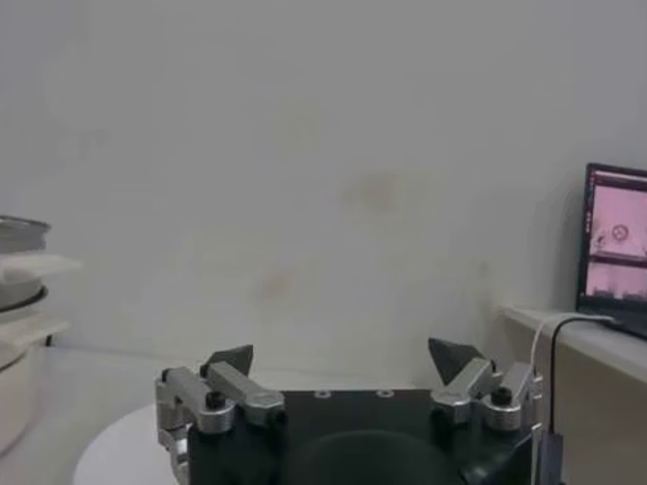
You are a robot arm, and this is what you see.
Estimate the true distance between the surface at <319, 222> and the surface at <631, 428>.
About 52.3 cm
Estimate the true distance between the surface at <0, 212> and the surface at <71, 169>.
About 13.9 cm
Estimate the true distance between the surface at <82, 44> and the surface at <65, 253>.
About 35.1 cm
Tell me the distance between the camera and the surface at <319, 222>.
About 74.8 cm
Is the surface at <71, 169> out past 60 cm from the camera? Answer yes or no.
Yes
